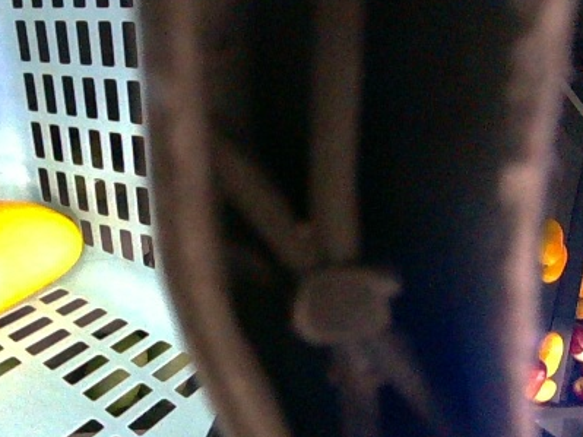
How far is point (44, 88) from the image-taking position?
28.4cm

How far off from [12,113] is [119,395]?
0.158 meters

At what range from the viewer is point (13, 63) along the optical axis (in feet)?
0.936

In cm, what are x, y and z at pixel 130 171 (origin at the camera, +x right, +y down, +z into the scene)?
(-7.8, -2.3, 27.7)

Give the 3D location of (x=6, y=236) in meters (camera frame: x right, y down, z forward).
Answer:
(-0.148, 0.009, 0.288)

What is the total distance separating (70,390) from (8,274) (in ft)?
0.250

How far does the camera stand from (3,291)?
0.281 m

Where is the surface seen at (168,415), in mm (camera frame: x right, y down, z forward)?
(-51, 83, 240)

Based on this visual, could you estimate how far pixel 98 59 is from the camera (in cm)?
25.9

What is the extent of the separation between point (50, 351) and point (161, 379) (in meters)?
0.060

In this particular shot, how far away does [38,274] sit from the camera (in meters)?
0.300

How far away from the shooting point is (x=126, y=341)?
0.920 feet

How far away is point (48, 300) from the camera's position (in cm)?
30.8

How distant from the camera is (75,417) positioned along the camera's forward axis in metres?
0.236

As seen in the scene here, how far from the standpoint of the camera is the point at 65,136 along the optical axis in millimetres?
286
